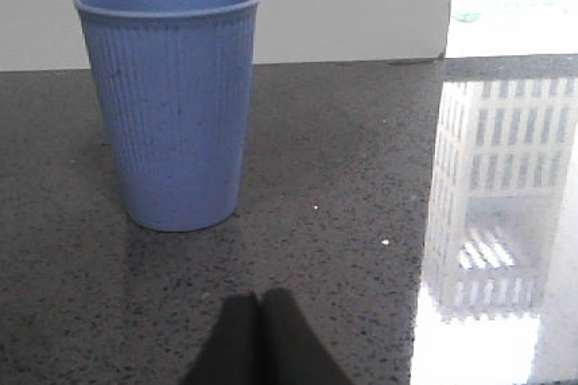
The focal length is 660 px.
Q: is the gripper right of the pale-blue ribbed cup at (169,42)
Write 1 for yes and 0 for no.
A: 1
Q: Would a 30 cm advance of the TCP along its approach vector fall short of the pale-blue ribbed cup? Write 1 for yes and 0 for no.
A: 0
